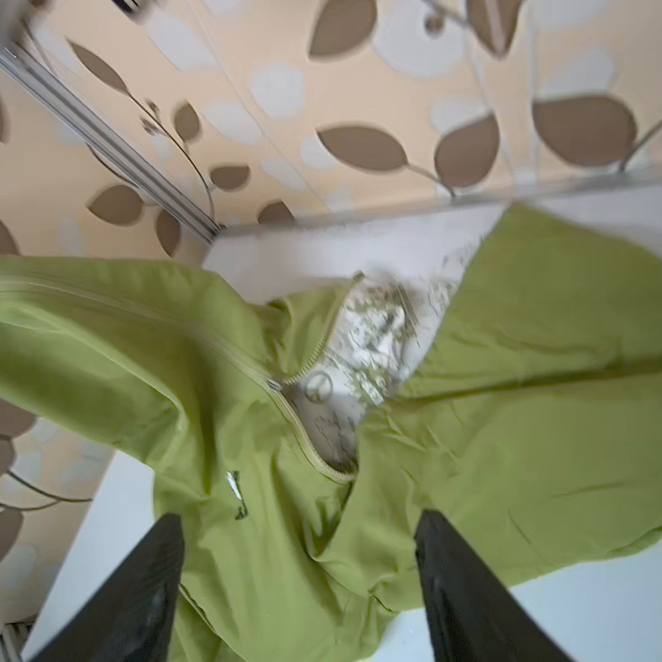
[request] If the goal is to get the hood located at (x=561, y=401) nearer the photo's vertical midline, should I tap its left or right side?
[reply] Right.
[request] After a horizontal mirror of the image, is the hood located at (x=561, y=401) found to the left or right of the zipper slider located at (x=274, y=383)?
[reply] Left.
